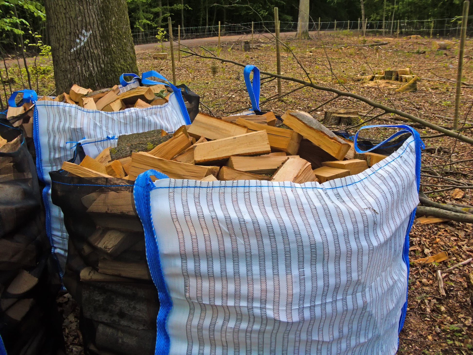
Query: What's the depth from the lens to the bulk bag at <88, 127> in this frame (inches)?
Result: 94.5 inches
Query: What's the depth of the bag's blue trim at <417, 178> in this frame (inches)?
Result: 70.7 inches
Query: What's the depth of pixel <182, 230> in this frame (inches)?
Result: 57.5 inches
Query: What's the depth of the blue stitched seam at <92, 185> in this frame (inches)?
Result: 64.0 inches
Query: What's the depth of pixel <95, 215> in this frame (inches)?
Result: 64.5 inches
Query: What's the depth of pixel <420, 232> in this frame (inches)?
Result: 107.2 inches
